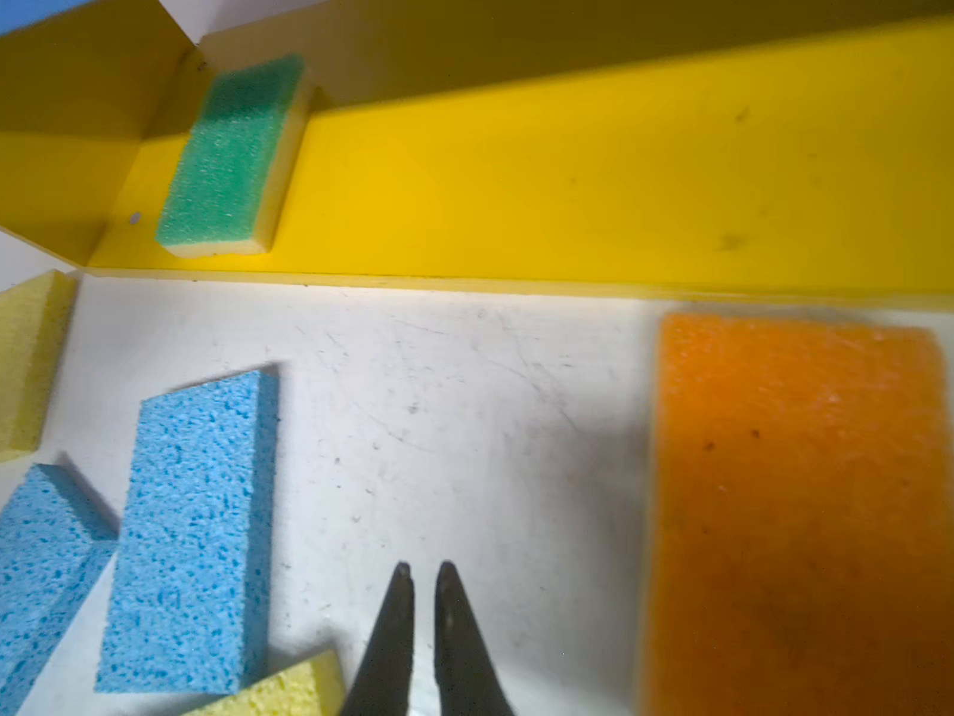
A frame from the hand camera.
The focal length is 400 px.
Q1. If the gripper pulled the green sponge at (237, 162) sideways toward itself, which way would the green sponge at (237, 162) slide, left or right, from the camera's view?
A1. right

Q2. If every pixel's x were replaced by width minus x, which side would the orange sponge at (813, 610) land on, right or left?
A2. left

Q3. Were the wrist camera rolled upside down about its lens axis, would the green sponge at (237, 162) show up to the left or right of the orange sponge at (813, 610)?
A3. right

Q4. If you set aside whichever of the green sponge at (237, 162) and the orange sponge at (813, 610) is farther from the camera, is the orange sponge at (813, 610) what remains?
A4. yes

